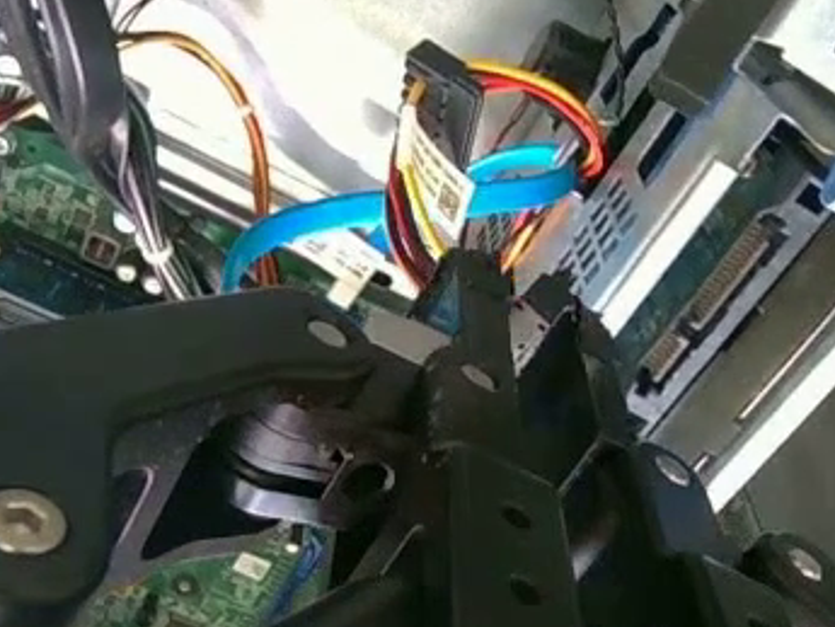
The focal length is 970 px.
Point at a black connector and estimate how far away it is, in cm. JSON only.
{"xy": [448, 107], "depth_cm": 17.6}
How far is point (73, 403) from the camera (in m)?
0.08
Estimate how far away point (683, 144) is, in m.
0.19
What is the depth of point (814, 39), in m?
0.13
